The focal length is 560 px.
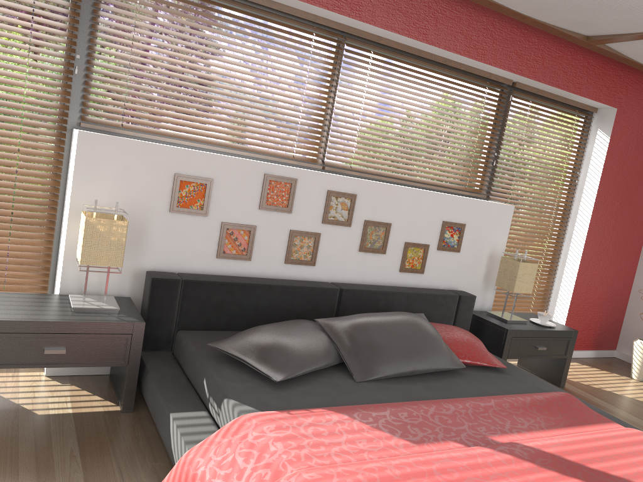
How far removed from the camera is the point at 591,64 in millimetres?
4220

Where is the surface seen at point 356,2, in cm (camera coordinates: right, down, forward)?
(21, -138, 322)

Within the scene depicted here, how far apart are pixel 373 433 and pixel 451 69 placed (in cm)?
277

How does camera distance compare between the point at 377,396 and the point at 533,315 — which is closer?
the point at 377,396

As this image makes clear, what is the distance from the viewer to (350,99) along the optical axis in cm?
352

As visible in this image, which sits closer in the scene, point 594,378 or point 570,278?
point 594,378

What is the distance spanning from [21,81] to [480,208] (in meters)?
2.86

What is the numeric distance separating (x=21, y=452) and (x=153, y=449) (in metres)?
0.47

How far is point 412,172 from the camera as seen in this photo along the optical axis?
12.7 ft

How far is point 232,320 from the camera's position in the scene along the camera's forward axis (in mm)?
2931

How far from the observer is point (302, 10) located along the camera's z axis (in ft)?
10.6

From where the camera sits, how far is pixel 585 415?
2.54 m

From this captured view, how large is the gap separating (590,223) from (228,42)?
3258 mm

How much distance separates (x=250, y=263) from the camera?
312cm

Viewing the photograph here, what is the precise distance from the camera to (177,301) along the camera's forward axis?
277 centimetres

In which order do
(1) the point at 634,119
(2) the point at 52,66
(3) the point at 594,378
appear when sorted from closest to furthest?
1. (2) the point at 52,66
2. (3) the point at 594,378
3. (1) the point at 634,119

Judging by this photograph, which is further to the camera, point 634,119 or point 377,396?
point 634,119

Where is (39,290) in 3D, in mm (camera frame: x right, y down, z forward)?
(-1467, 256, 2893)

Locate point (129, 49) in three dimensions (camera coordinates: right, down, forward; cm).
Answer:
(-99, -99, 287)

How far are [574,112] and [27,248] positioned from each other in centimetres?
404

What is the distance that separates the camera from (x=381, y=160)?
3.74 meters

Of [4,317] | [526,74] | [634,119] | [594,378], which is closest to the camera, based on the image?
[4,317]

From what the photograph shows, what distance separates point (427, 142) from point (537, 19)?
1023mm
